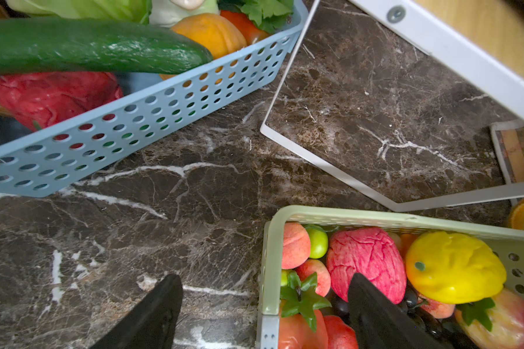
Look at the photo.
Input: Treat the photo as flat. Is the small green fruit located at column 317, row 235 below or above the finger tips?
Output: above
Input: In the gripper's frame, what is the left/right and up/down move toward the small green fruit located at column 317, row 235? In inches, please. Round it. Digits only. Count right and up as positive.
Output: (2, -2)
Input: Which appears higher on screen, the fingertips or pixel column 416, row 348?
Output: the fingertips
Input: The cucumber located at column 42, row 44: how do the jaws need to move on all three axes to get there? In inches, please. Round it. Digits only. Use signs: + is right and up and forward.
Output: (-5, 4, 3)
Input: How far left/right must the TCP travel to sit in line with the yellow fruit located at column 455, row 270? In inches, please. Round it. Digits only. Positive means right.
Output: 6
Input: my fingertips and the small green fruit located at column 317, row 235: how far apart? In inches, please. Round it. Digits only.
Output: 4
